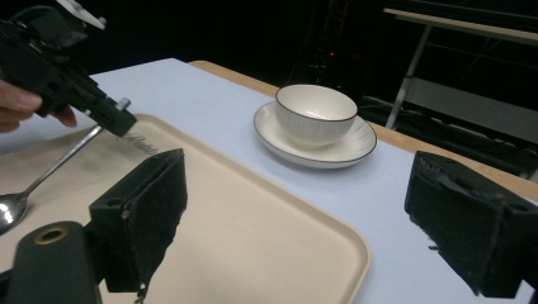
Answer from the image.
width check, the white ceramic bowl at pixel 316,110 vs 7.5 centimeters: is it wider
Yes.
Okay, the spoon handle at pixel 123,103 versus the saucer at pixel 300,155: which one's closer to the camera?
The spoon handle is nearer.
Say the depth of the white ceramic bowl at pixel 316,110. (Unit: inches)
16.7 inches from the camera.
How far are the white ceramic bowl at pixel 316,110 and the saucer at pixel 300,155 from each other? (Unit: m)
About 0.088 meters, straight-line.
